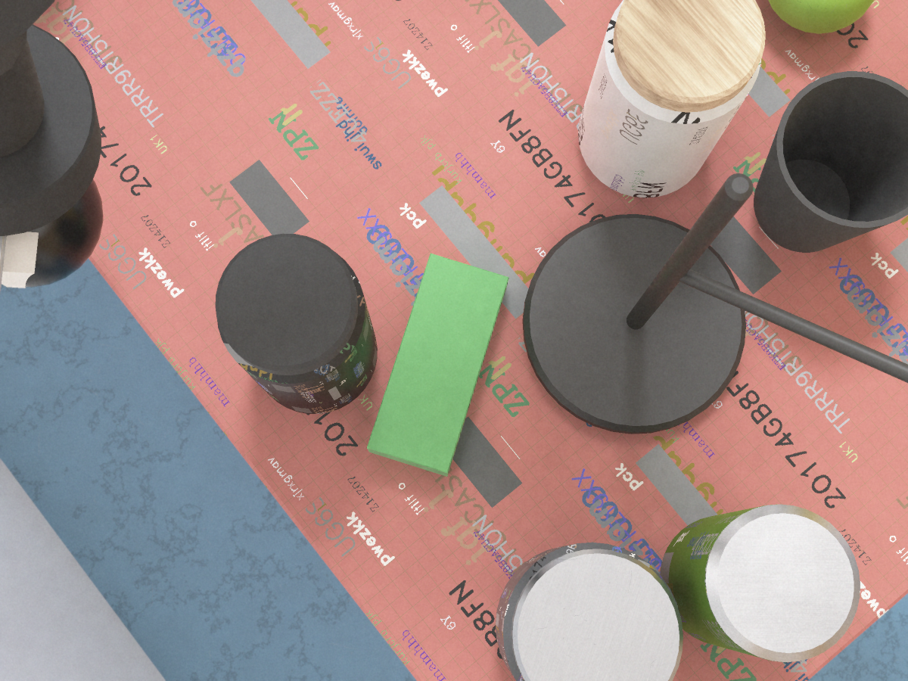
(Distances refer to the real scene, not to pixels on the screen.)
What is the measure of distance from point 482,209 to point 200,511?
38.57 inches

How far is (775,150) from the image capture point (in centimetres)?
59.6

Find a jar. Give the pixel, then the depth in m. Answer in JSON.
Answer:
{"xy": [589, 617], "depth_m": 0.538}

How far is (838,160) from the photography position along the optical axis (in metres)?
0.673

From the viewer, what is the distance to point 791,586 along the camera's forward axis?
0.526 metres

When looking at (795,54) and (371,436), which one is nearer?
(371,436)

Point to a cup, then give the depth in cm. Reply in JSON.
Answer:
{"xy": [836, 163], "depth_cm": 67.6}

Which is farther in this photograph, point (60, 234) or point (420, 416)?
point (420, 416)

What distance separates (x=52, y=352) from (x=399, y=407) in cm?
107.2

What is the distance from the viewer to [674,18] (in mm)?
553

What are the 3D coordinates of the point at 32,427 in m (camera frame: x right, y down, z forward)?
(-0.532, 0.110, 1.575)

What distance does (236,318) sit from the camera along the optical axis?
532 millimetres

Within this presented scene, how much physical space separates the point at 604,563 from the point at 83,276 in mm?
1213

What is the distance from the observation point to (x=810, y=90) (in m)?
0.598

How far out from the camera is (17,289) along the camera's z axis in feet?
5.272

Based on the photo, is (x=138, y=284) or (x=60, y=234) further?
(x=138, y=284)

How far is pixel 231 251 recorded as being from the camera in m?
0.676

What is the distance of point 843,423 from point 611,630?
8.01 inches

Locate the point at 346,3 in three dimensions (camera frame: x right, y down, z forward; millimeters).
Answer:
(-60, -190, 702)
